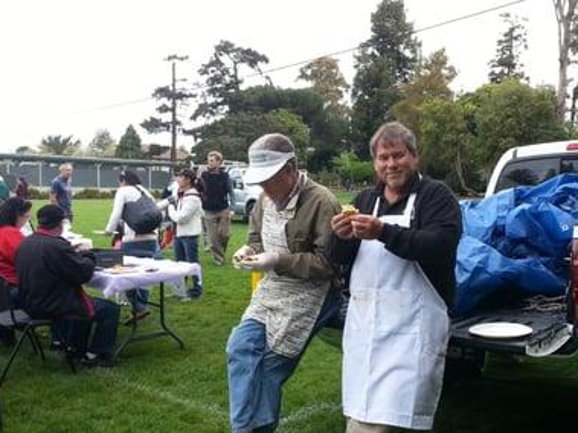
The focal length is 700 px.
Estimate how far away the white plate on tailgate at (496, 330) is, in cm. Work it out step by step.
Edges: (467, 330), (533, 330)
Real size ~ 31.0 cm
Apparent size = 533 - 467 = 66 px
Distance = focal length * real size / apparent size = 700 * 31.0 / 66 = 328.8 cm
